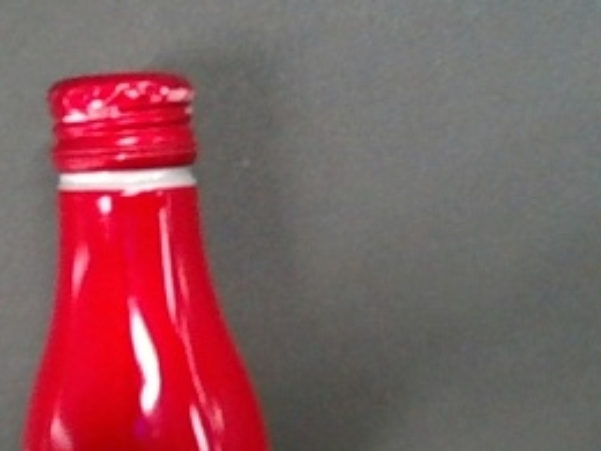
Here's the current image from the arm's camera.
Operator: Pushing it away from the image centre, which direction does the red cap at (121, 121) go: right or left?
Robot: left
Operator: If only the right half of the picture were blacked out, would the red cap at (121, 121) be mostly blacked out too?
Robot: no
